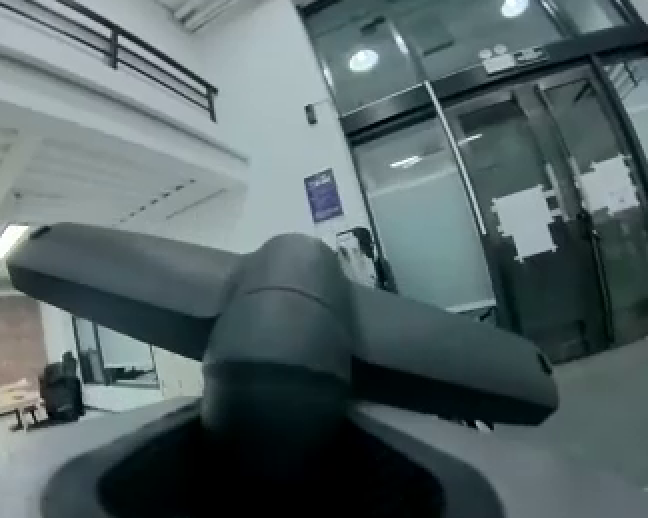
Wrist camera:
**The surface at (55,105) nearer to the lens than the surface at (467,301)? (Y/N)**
Y

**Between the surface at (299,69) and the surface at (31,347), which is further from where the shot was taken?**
surface at (31,347)

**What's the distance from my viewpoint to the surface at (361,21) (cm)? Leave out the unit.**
260

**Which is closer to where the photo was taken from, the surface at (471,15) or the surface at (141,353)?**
surface at (471,15)

